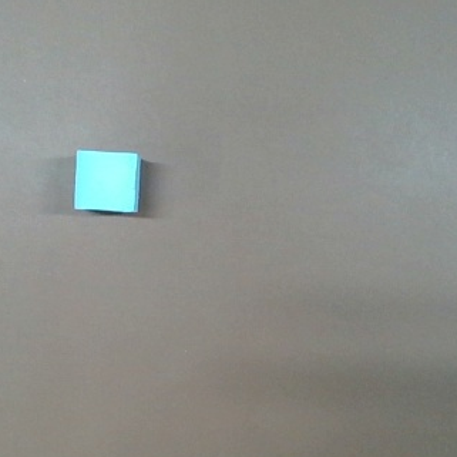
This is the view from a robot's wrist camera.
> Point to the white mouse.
not in view
